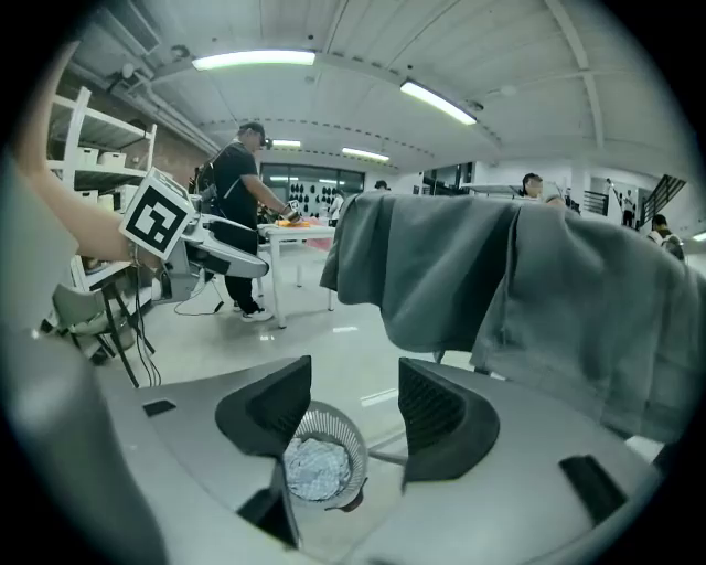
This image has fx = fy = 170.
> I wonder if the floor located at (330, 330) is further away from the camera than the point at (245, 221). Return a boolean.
True
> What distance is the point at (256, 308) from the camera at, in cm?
135.6 centimetres
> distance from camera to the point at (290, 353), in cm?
104.3 centimetres
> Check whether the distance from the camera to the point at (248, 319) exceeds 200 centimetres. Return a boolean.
False
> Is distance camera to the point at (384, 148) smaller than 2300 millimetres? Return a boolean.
False
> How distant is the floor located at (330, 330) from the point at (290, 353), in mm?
381 millimetres
